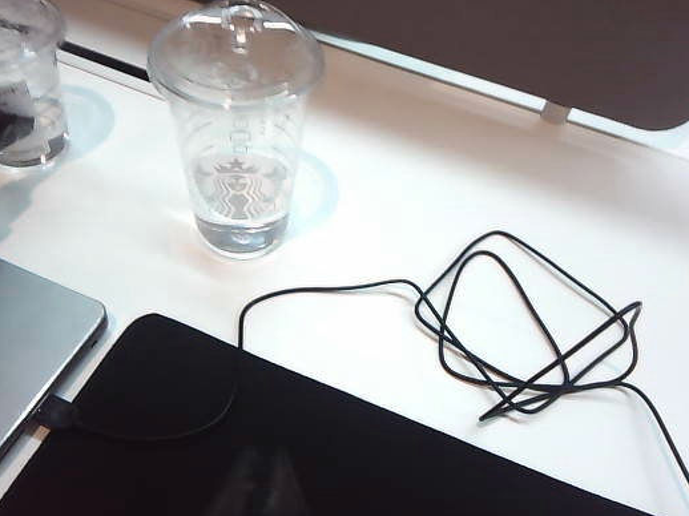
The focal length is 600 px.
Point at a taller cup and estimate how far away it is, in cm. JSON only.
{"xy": [234, 67], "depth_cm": 32.4}
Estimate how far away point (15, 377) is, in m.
0.33
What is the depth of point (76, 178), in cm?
45.9
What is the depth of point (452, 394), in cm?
36.9
